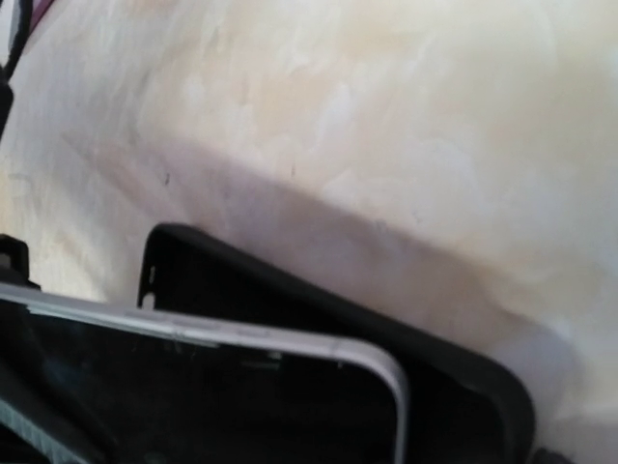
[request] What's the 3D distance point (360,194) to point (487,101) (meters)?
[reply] 0.041
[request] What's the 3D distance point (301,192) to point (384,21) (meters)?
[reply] 0.054
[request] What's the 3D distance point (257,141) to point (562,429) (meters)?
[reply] 0.121
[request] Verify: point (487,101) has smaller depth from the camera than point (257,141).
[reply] yes
